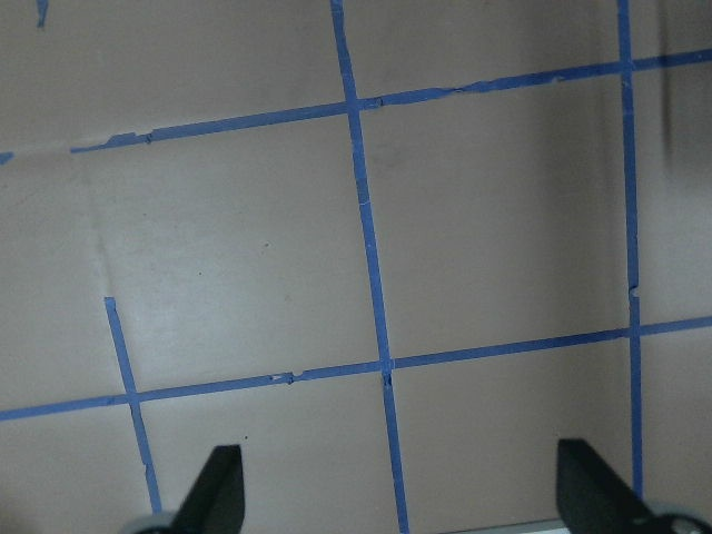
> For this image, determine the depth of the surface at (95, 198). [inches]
18.1 in
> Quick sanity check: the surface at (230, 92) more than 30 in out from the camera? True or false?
False
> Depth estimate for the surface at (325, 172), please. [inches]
18.0 in
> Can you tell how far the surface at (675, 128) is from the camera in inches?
17.9 in
